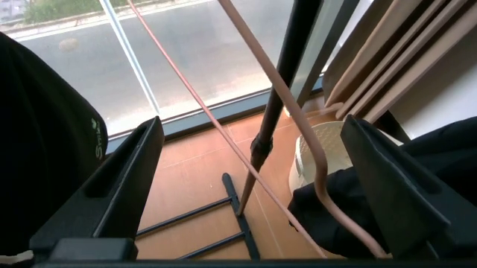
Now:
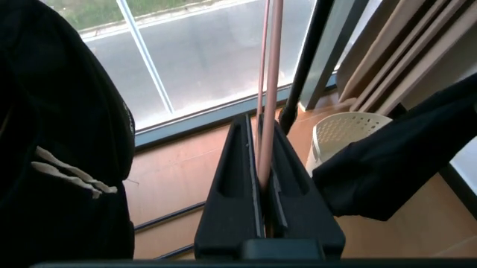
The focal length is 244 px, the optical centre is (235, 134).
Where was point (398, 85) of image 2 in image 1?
[386, 93]
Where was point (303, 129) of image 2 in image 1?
[288, 136]
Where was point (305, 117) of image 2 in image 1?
[290, 122]
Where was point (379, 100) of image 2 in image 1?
[367, 106]
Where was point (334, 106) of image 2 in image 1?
[320, 111]
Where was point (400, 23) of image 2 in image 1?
[391, 27]
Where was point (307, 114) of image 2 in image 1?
[291, 119]
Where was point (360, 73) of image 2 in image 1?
[347, 78]
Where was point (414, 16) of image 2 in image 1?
[406, 21]
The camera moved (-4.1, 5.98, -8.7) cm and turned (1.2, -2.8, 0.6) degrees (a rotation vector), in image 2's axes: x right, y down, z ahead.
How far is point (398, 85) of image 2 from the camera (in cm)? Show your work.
Same point in image 1: (386, 93)
Lens distortion: small
Corrected for the turn = (386, 93) rotated by (-1.2, 2.8, -0.6) degrees = (402, 95)
Shift in y = 95 - 85 = 10 px
Pixels from centre = 95 - 134 = -39 px
Depth = (focal length × move down - pixels from centre × move ahead) / shift = (244 × 5.98 - (-39) × (-8.7)) / 10 = (1459.12 - 339.3) / 10 = 1119.82 / 10 = 112.0 cm
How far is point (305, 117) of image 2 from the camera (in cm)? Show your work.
Same point in image 1: (290, 122)
Lens distortion: small
Corrected for the turn = (290, 122) rotated by (-1.2, 2.8, -0.6) degrees = (303, 126)
Shift in y = 126 - 117 = 9 px, too small to triangulate
Depth ≈ 146.3 cm
